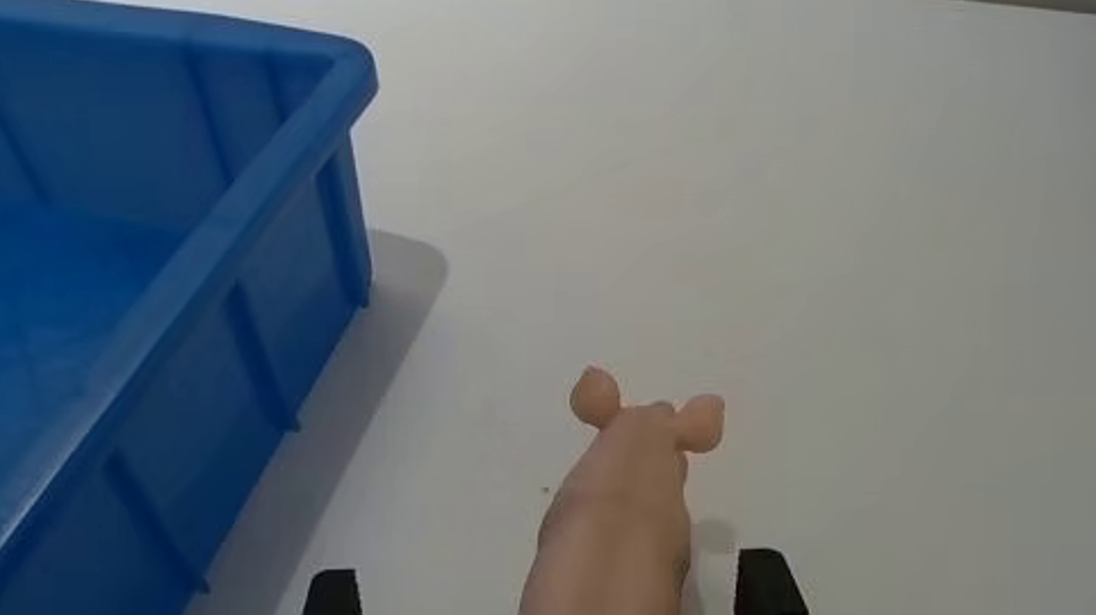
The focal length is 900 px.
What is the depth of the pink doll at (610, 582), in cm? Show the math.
Real span ≈ 2.7 cm
Edge pixels: (532, 570), (685, 595)
Apparent span = √((685 − 532)² + (595 − 570)²) = 155 px
Depth = focal length × real span / apparent span = 900 × 2.7 / 155 = 15.7 cm
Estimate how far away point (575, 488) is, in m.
0.17
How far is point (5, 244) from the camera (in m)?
0.28
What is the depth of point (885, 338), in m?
0.25
